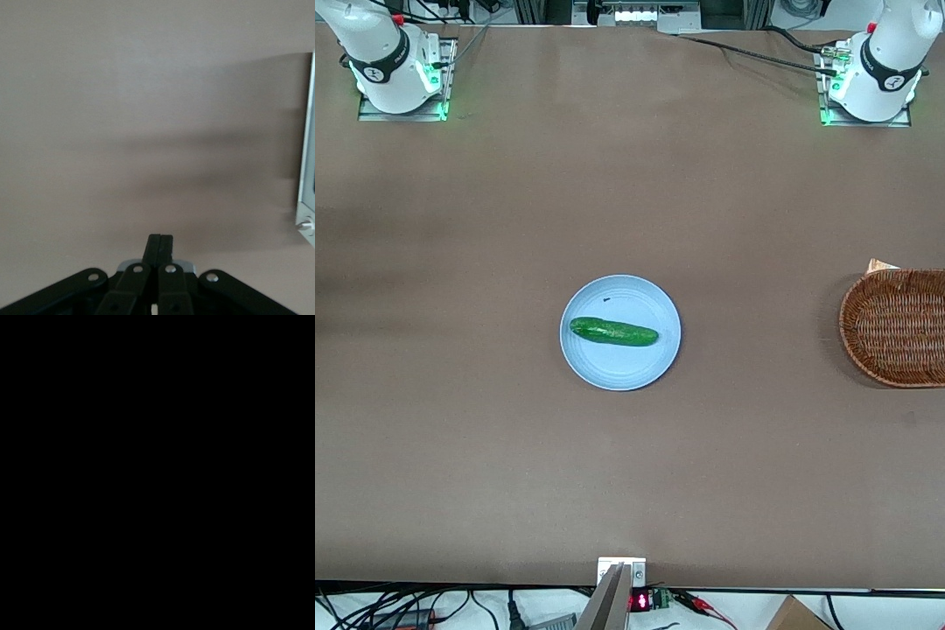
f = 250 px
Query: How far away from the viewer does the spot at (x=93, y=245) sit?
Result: 23.0 inches
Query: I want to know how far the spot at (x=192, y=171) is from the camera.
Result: 20.9 inches
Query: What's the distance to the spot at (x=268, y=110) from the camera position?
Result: 19.4 inches
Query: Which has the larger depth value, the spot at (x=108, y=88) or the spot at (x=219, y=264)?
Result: The spot at (x=219, y=264)
